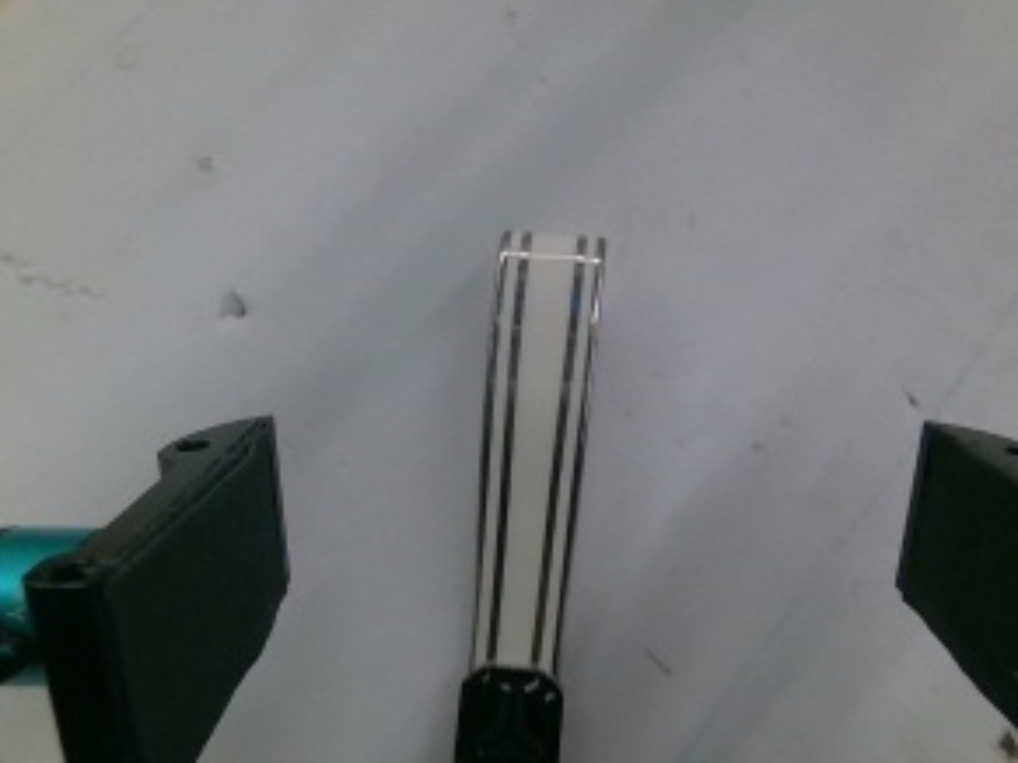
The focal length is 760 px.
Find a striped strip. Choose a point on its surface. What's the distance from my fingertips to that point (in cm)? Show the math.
Where the fingertips would meet: at (582, 470), depth ~ 11.4 cm
Striped strip: at (540, 456), depth ~ 11.9 cm
Ahead = object depth - fingertip depth = 11.9 - 11.4 = 0.5 cm
Right of the fingertips ~ -0.6 cm
Down from the fingertips ~ -0.2 cm
Total distance = sqrt(ahead**2 + right**2 + down**2) = sqrt(0.5**2 + (-0.6)**2 + (-0.2)**2) = 0.8 cm
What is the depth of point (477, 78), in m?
0.156
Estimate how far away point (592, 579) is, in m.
0.130
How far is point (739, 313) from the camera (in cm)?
14.0
